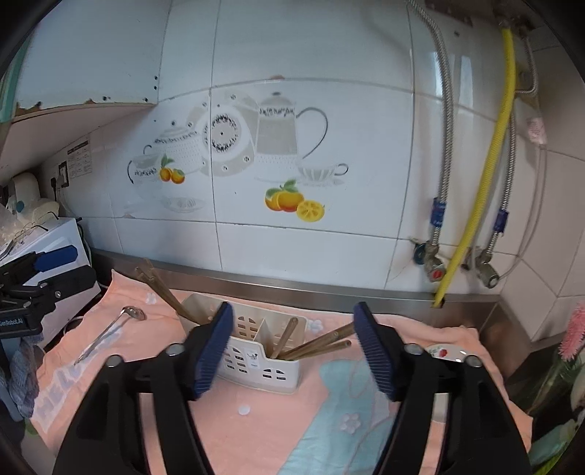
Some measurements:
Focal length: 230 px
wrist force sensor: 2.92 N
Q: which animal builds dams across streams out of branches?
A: the beaver
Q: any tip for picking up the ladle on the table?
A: grip it by the handle
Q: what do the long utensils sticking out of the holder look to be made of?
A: wood, by the look of it
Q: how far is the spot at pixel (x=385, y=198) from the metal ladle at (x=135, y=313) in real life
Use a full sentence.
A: The Euclidean distance from the metal ladle at (x=135, y=313) to the spot at pixel (x=385, y=198) measures 22.8 inches.
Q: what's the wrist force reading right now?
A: The wrist force sensor reads 2.92 N.
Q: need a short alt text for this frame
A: Gripper above a kitchen table with utensils
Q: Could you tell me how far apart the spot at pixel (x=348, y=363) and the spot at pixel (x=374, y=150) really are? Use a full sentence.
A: The distance separating the spot at pixel (x=348, y=363) and the spot at pixel (x=374, y=150) is roughly 14.9 inches.
